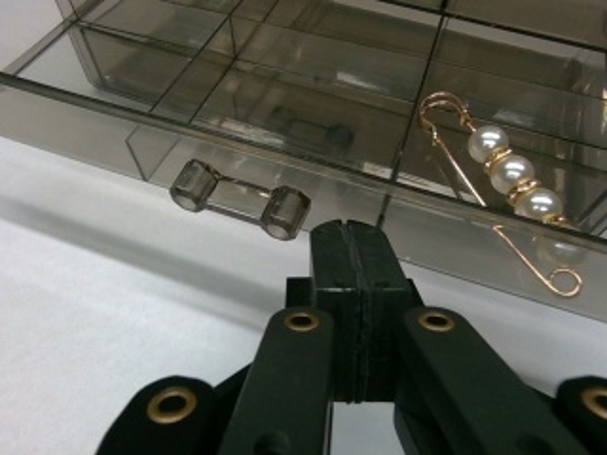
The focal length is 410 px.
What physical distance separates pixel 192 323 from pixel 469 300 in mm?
95

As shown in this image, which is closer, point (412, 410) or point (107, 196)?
point (412, 410)

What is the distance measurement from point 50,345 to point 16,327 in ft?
0.05

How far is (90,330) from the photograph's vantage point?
134mm

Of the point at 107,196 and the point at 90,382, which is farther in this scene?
the point at 107,196

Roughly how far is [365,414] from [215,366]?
0.155ft

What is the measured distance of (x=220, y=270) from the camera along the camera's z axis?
14.8 centimetres

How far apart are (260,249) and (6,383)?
8.8 cm

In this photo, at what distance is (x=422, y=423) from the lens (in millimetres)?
67

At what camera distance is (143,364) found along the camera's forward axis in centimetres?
12.8

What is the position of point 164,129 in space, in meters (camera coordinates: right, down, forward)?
(-0.032, -0.023, 0.096)

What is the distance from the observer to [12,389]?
123 mm

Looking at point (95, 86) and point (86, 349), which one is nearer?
point (86, 349)

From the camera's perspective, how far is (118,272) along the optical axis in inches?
5.77

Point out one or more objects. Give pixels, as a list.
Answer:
- open smoky drawer [192,114]

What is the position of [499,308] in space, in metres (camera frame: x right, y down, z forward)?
(0.068, 0.028, 0.142)

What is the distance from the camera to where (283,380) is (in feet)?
0.19

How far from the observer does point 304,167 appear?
9.1 cm
